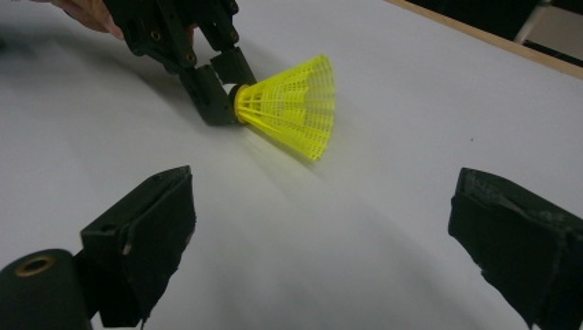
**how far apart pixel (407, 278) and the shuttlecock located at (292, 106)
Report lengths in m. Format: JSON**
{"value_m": 0.114}

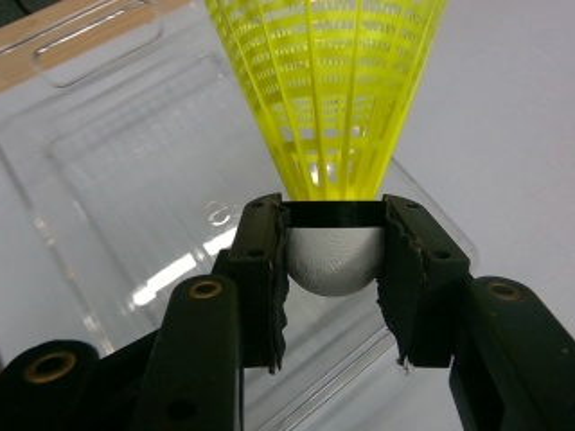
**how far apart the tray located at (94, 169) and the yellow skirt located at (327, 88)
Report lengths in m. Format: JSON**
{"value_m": 0.239}

